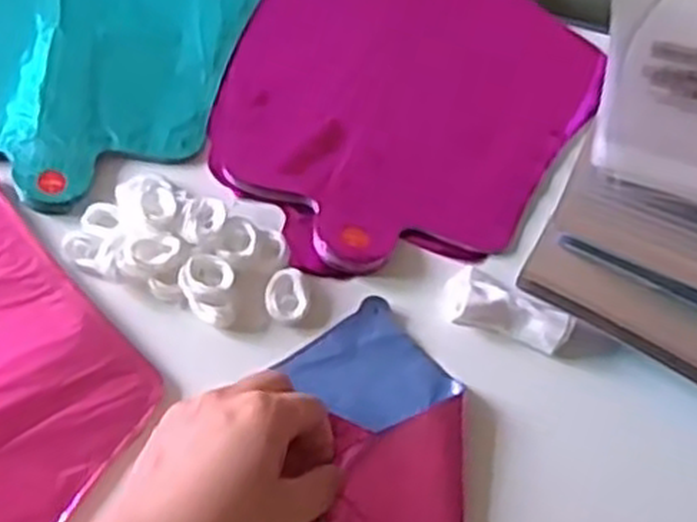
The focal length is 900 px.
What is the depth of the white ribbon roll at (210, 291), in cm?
45.7
